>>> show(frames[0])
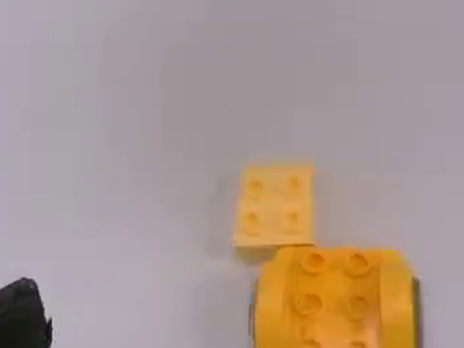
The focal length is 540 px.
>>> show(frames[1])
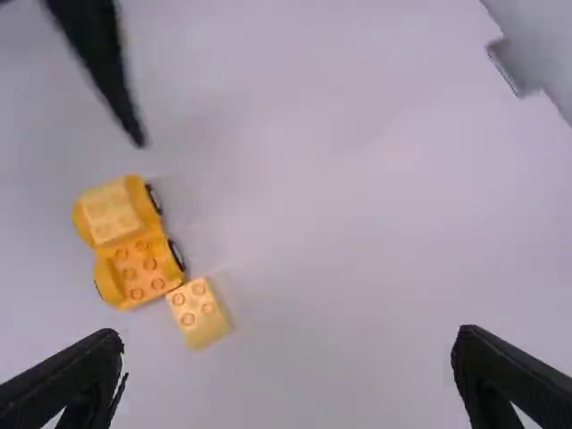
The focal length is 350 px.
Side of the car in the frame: left.
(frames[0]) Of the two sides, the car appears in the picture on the right.
